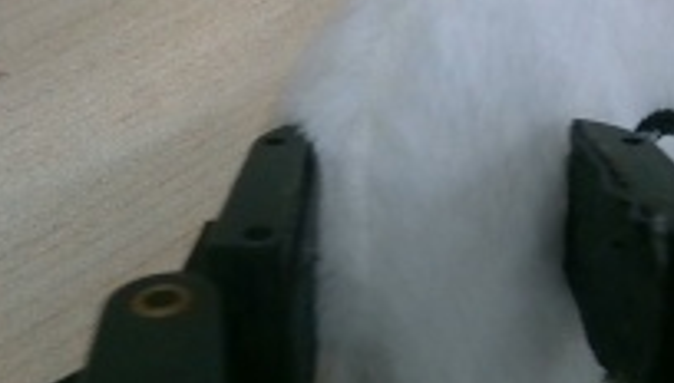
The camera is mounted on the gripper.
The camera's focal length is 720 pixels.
<question>How far is the spot at (335,196) from where the picture was taken?</question>
<answer>0.087 meters</answer>
<question>The spot at (622,34) is how far from the camera?</question>
<answer>0.098 meters</answer>
<question>Tell me how far into the scene the spot at (54,364) sits, measured from the camera.</question>
<answer>0.101 meters</answer>
<question>How far do you reckon the spot at (622,34) is from the spot at (335,150)?</question>
<answer>0.045 meters</answer>
<question>How far into the scene is the spot at (467,341), counting from the camera?</question>
<answer>0.087 meters</answer>
<question>Is the spot at (24,345) less than 0.05 meters out from the lens?</question>
<answer>no</answer>
<question>Less than 0.052 meters from the camera: is that where the spot at (47,338) is?</question>
<answer>no</answer>
